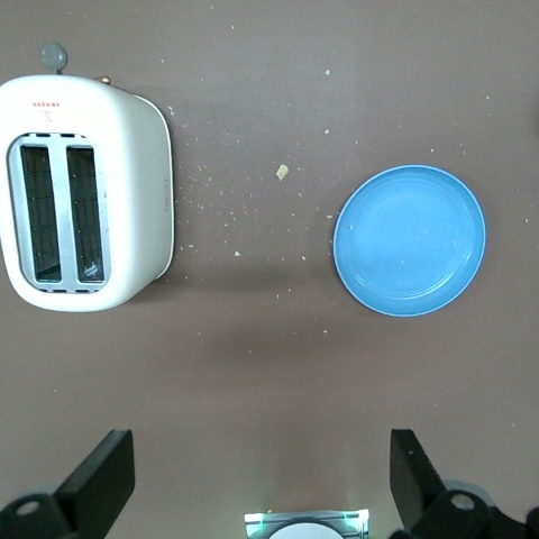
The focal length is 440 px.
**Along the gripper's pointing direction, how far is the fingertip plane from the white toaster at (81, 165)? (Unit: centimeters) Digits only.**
26.6

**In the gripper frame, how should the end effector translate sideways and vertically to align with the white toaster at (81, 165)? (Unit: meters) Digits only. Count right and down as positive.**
-0.192, -0.144

